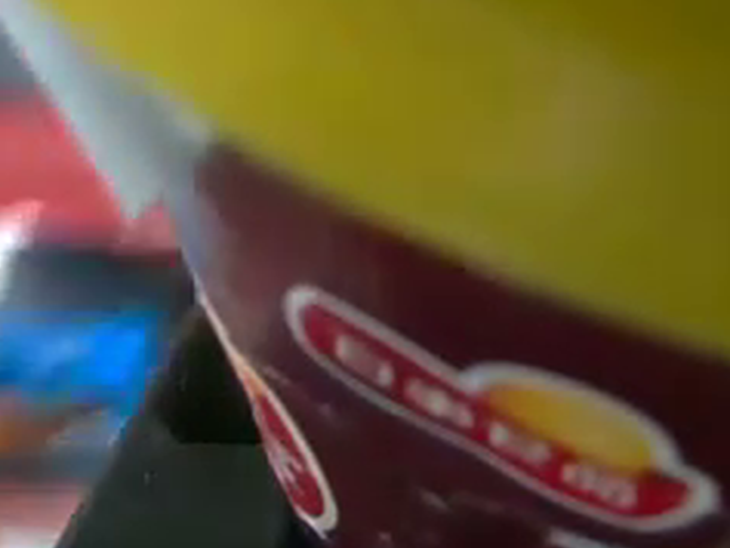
Between the surface at [235, 521] and the surface at [23, 112], the lens is nearest to the surface at [235, 521].
The straight-line distance between the surface at [7, 87] and the surface at [346, 475] is 27.0 centimeters.
The actual distance between the surface at [235, 521] and the surface at [23, 112] is close to 25.3 centimeters.
The surface at [7, 87] lies at roughly 30.5 centimeters from the camera.
